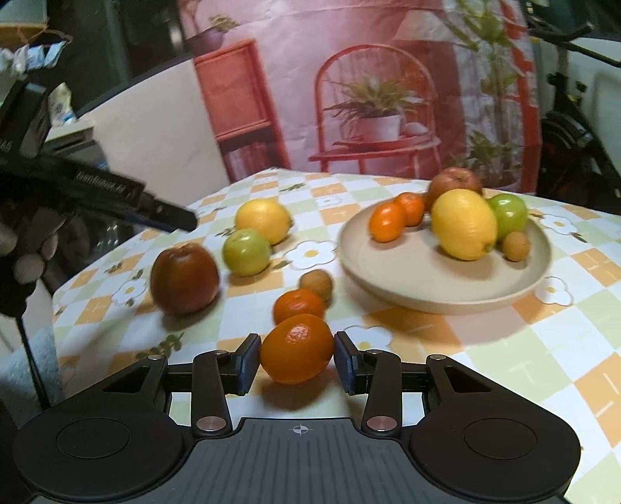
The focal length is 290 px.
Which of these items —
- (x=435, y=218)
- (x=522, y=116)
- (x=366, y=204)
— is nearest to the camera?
(x=435, y=218)

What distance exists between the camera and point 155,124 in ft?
3.398

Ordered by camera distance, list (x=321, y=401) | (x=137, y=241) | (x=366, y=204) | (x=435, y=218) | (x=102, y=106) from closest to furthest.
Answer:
(x=321, y=401)
(x=435, y=218)
(x=366, y=204)
(x=137, y=241)
(x=102, y=106)

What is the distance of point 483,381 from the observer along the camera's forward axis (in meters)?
0.069

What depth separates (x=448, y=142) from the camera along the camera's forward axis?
32.68 inches

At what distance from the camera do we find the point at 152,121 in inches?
40.47

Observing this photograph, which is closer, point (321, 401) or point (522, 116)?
point (321, 401)

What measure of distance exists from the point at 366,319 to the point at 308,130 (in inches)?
30.97

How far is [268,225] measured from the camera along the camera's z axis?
0.986 feet

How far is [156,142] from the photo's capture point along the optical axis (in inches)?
42.42

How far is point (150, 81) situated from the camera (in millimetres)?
930

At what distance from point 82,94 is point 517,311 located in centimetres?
179.6

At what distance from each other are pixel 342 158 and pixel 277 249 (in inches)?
26.61

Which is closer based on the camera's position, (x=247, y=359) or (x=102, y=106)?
(x=247, y=359)

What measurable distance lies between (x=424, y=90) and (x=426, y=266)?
0.831 metres

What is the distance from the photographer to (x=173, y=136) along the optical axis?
107.3 centimetres

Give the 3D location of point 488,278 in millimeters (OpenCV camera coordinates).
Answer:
(150, 6, 192)

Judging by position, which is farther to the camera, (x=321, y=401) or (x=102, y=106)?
(x=102, y=106)

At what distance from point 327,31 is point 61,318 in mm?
956

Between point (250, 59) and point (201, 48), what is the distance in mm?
165

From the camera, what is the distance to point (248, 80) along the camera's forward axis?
731mm

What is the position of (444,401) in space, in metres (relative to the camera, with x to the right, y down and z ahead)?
(0.037, 0.033, 0.062)

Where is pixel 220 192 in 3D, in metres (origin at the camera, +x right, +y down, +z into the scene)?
(-0.172, -0.175, 0.610)
